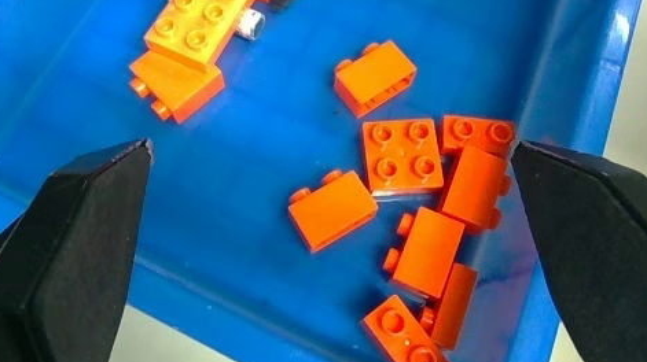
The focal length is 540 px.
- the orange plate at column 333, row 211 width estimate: 19 mm
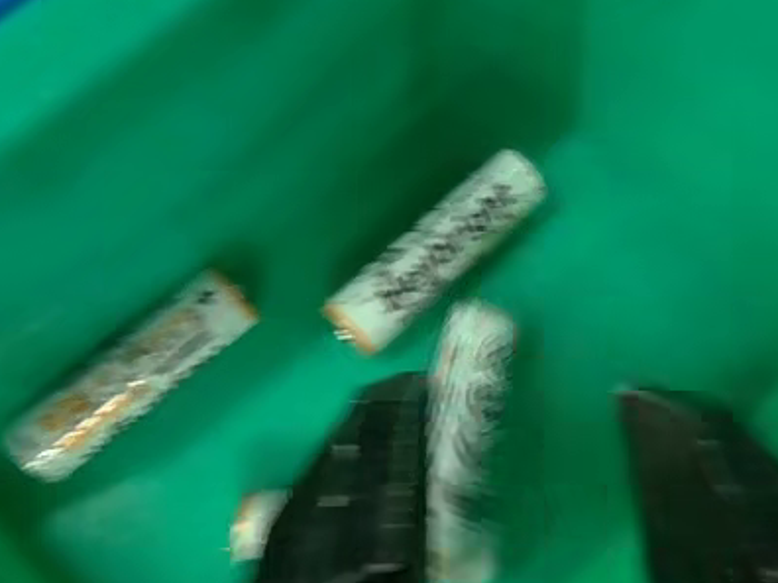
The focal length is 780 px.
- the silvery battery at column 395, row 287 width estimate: 13 mm
